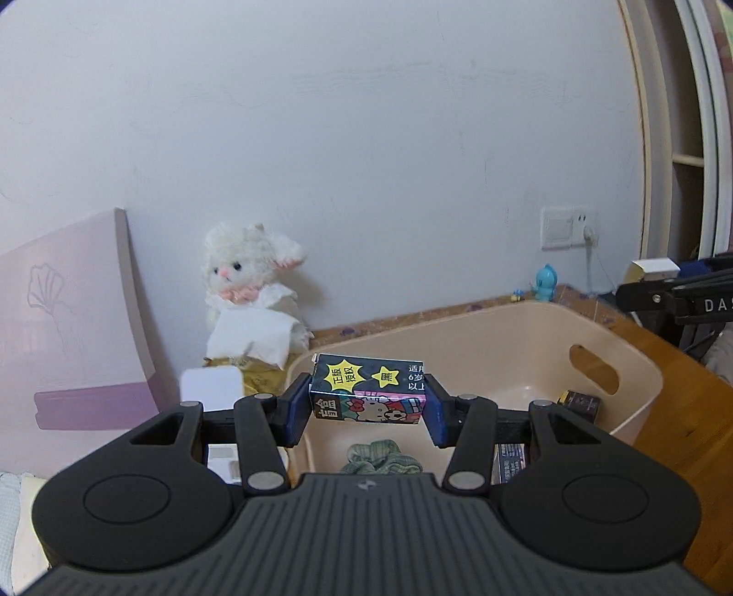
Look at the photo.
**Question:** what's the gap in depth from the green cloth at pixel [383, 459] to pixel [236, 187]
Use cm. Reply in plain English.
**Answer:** The distance from the camera to pixel [236, 187] exceeds that to the green cloth at pixel [383, 459] by 20.6 cm.

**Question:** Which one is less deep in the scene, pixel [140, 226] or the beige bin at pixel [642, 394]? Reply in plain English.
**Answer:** Pixel [140, 226] and the beige bin at pixel [642, 394] differ in depth, and the closer of them is the beige bin at pixel [642, 394].

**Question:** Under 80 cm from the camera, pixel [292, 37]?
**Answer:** Yes.

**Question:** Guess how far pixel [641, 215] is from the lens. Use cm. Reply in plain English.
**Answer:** Measured from the camera, pixel [641, 215] is 67.8 cm away.

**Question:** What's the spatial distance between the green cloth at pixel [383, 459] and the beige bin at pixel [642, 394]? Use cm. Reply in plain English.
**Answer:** Between the green cloth at pixel [383, 459] and the beige bin at pixel [642, 394], the distance is 24.4 cm.

